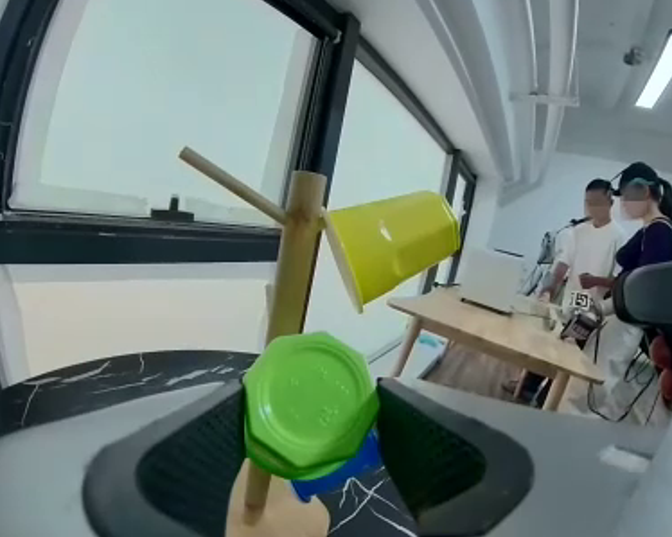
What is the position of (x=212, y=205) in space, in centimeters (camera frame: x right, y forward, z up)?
(-36.4, 73.9, 18.6)

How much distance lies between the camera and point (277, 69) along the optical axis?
0.739m

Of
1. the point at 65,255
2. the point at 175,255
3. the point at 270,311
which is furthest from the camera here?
the point at 175,255

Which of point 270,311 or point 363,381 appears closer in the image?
point 363,381

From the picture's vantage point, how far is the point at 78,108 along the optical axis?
0.383m

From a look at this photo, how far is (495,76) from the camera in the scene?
125.7 centimetres

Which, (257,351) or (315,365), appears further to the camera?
(257,351)

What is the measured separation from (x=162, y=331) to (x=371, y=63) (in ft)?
4.410

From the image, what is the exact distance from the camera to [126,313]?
0.594 metres

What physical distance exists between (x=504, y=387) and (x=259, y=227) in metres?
2.292

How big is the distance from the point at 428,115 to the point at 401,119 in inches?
11.93

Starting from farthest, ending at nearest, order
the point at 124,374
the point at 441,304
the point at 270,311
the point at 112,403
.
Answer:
the point at 441,304
the point at 124,374
the point at 112,403
the point at 270,311

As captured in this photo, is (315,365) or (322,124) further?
(322,124)

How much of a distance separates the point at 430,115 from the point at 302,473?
1.962 m

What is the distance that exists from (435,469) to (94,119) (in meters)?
0.779

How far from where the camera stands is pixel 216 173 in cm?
13.6

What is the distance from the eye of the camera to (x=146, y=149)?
53.9 centimetres

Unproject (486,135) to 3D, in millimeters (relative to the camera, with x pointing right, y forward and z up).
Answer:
(1142, 1772, 976)

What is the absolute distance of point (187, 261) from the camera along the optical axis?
0.652 m

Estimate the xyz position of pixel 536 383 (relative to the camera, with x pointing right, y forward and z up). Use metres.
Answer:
(1.480, 1.709, -0.860)

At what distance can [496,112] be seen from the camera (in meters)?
1.668

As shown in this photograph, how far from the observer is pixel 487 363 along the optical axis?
241.9 centimetres

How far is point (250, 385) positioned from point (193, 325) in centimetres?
79.9
